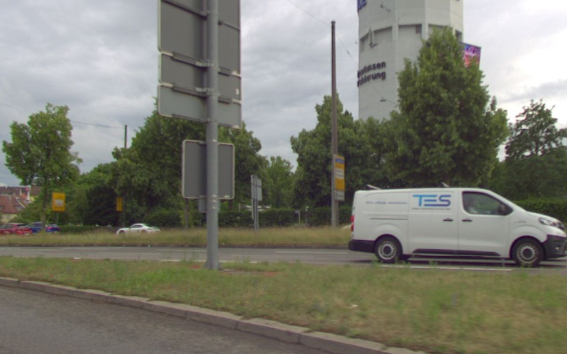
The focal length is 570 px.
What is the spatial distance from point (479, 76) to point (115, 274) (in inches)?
824

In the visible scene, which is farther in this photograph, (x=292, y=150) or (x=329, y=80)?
(x=292, y=150)

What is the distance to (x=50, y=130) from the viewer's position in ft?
118

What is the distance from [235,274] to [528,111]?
1872 inches

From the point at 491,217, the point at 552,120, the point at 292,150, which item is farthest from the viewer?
the point at 292,150

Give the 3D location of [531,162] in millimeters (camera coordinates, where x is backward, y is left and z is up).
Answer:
(-47556, -20978, 1197)

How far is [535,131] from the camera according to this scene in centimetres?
4774

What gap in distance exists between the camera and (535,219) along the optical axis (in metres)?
12.8

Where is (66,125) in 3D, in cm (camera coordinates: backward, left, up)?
(-3642, 1356, 312)

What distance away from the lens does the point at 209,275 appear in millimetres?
9289

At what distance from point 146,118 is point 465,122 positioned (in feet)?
58.3

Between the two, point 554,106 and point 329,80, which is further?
point 554,106

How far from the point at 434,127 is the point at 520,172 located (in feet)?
91.6

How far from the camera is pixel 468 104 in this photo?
85.9 feet

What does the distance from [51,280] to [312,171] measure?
42.7 metres

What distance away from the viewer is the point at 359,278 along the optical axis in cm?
848

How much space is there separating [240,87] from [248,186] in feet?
150

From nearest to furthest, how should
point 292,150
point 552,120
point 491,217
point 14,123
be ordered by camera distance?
point 491,217 < point 14,123 < point 552,120 < point 292,150

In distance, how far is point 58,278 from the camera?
10.4 metres

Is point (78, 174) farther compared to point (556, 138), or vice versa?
point (556, 138)

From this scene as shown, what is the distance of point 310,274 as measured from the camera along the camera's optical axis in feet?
29.2

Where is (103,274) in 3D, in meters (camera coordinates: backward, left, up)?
(-10.16, 3.16, -1.67)

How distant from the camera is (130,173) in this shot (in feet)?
188
